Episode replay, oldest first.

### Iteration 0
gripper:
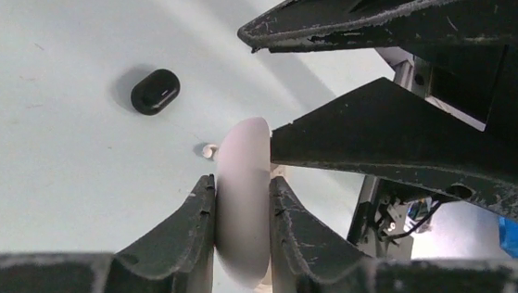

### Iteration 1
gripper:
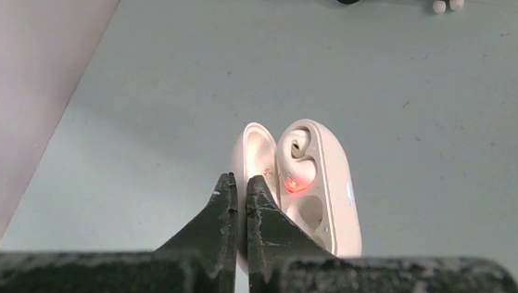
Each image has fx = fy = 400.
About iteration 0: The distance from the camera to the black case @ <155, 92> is 445 millimetres.
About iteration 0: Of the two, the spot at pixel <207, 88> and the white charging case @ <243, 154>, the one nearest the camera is the white charging case @ <243, 154>.
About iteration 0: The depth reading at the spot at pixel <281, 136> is 168 millimetres.
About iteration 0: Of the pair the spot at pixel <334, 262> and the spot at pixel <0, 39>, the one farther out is the spot at pixel <0, 39>.
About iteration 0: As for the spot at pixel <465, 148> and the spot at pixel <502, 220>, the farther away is the spot at pixel <502, 220>.
